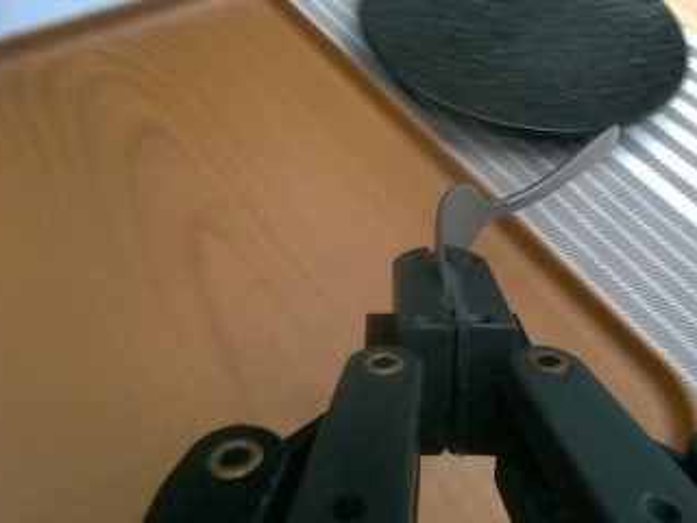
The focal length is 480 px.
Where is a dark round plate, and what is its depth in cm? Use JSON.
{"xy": [526, 53], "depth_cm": 29.6}
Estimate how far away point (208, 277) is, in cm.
20.7
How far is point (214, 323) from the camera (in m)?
0.196
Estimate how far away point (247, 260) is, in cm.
21.3
